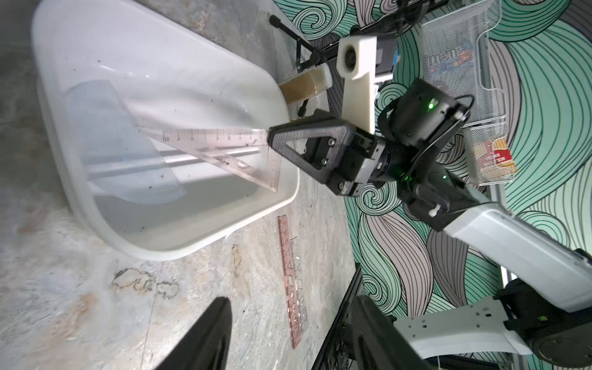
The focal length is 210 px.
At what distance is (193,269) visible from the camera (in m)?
0.217

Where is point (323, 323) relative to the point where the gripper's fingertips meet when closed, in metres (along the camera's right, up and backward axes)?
(0.072, -0.234, -0.370)

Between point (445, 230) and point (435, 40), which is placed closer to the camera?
point (445, 230)

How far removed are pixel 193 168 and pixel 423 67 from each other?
0.686m

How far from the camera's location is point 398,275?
75.2 centimetres

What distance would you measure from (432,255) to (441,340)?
404 millimetres

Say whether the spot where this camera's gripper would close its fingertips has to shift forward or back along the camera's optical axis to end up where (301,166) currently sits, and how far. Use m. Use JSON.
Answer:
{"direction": "forward", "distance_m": 0.125}

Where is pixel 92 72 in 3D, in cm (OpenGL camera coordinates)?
(-15.8, 8.6, -16.4)

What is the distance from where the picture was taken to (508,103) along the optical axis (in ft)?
1.812

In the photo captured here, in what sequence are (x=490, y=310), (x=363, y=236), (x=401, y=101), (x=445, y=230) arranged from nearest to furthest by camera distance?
(x=401, y=101) < (x=445, y=230) < (x=490, y=310) < (x=363, y=236)

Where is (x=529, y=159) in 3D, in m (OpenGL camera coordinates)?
(0.632, 0.072, -0.550)

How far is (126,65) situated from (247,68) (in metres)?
0.111

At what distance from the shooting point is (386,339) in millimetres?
67

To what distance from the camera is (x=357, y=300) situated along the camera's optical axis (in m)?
0.089

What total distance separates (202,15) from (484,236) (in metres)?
0.457

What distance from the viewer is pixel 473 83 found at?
0.536 meters

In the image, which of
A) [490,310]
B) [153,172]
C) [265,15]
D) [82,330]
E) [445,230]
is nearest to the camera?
[82,330]

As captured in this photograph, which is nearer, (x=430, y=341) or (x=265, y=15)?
(x=430, y=341)

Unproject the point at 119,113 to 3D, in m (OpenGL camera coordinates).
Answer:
(-0.146, 0.060, -0.175)

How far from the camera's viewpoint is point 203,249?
9.06 inches

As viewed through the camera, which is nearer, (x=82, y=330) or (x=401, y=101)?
(x=82, y=330)

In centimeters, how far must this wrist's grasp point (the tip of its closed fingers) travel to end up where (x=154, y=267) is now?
15.3

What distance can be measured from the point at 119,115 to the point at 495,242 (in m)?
0.437

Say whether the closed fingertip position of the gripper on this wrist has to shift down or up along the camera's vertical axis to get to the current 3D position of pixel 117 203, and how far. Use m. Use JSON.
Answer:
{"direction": "up", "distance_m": 0.039}

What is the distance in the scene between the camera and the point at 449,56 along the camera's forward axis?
56.0 cm

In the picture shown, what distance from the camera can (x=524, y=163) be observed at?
1.823 feet

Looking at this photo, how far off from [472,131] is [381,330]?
0.680 metres
